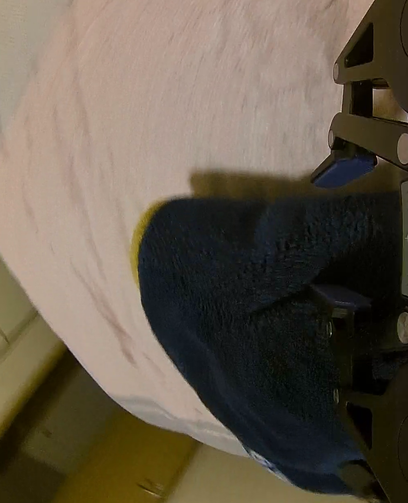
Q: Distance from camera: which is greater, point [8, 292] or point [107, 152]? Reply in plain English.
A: Out of point [8, 292] and point [107, 152], the one further from the camera is point [8, 292].
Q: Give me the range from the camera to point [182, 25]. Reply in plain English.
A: Point [182, 25] appears at a camera distance of 6.9 inches.
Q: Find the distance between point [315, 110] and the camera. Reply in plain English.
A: The photo places point [315, 110] at a depth of 6.7 inches.
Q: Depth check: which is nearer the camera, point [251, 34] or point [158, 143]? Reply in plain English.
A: Between point [158, 143] and point [251, 34], the nearer to the camera turns out to be point [251, 34].
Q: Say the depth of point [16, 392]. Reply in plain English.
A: The z-distance from the camera to point [16, 392] is 58.6 inches.
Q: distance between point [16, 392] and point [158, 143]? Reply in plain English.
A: The 3D distance between point [16, 392] and point [158, 143] comes to 77.1 inches.
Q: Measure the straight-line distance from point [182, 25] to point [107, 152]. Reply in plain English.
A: A straight line from point [182, 25] to point [107, 152] would be 6.7 inches long.
